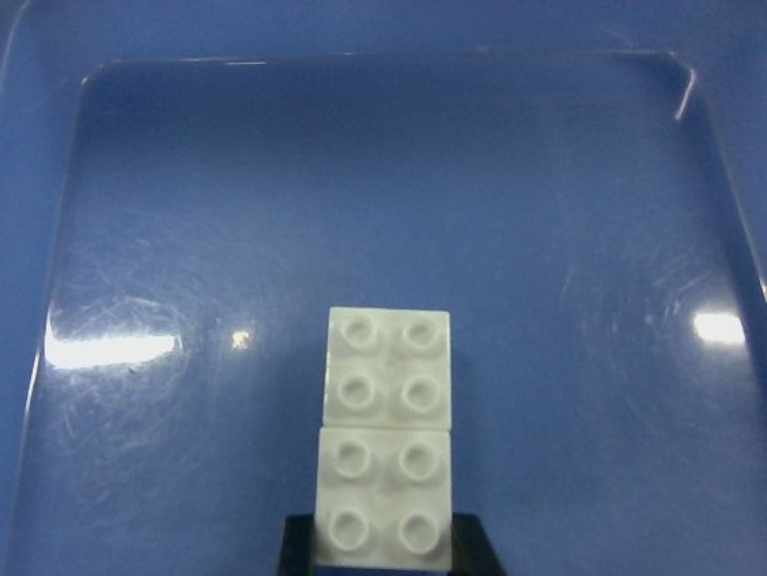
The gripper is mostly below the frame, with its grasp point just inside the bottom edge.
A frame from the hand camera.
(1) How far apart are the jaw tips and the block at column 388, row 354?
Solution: My estimate: 51 millimetres.
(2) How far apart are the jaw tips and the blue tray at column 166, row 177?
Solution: My estimate: 135 millimetres.
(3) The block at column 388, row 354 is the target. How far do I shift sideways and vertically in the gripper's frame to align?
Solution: It's 2 millimetres right and 50 millimetres up in the gripper's frame.
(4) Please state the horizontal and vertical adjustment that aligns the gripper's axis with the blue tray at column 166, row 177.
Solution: Shift 67 millimetres left and 101 millimetres up.
